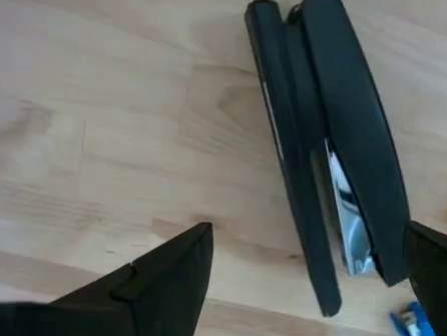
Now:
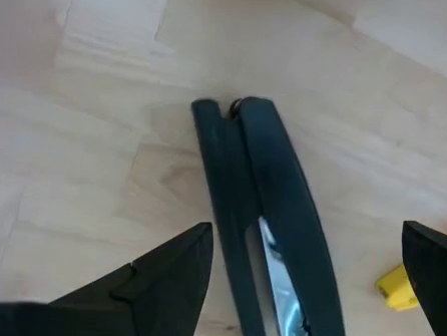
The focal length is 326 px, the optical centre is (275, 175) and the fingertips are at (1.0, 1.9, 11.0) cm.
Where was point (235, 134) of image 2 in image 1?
[297, 43]
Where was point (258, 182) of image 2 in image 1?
[325, 104]
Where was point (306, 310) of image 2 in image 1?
[374, 236]
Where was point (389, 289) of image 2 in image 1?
out of view
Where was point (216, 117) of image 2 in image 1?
[276, 22]
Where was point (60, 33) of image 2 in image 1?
out of view
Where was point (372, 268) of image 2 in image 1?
[446, 195]
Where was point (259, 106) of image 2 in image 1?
[324, 5]
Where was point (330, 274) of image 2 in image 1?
[403, 203]
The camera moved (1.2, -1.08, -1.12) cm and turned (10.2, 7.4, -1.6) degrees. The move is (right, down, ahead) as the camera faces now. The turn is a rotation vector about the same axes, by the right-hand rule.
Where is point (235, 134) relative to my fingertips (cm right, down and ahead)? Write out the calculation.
Match in image 1: (297, 43)
Lens distortion: small
Corrected for the turn = (297, 43) rotated by (-10.2, -7.4, 1.6) degrees = (257, 107)
Shift in y = 107 − 134 = -27 px
Pixels from centre = 107 − 175 = -68 px
Depth = (focal length × move down − pixels from centre × move ahead) ÷ shift = (326 × (-1.08) − (-68) × (-1.12)) ÷ (-27) = (-352.08 − 76.16) ÷ (-27) = -428.24 ÷ (-27) = 15.9 cm
Right of the camera = (x − centre x) × depth ÷ focal length = (235 − 275) × 15.9 ÷ 326 = -2.0 cm
Down from the camera = (y − centre y) × depth ÷ focal length = (134 − 175) × 15.9 ÷ 326 = -2.0 cm
Offset = (right, down, depth) − fingertips = (-2.0, -2.0, 15.9) − (1.0, 1.9, 11.0) = (-3.0, -3.9, 4.9) cm
If I closed now, would that point be between the fingertips? no
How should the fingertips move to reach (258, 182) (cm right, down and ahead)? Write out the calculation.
Match in image 1: (325, 104)
Lens distortion: small
Corrected for the turn = (325, 104) rotated by (-10.2, -7.4, 1.6) degrees = (283, 164)
Shift in x = 283 − 258 = 25 px
Pixels from centre = 283 − 275 = 8 px
Depth = (focal length × move right − pixels from centre × move ahead) ÷ shift = (326 × 1.2 − 8 × (-1.12)) ÷ 25 = (391.2 − (-8.96)) ÷ 25 = 400.16 ÷ 25 = 16.0 cm
Right of the camera = (x − centre x) × depth ÷ focal length = (258 − 275) × 16.0 ÷ 326 = -0.8 cm
Down from the camera = (y − centre y) × depth ÷ focal length = (182 − 175) × 16.0 ÷ 326 = 0.3 cm
Offset = (right, down, depth) − fingertips = (-0.8, 0.3, 16.0) − (1.0, 1.9, 11.0) = (-1.8, -1.6, 5.0) cm
If I closed now, would that point be between the fingertips? no
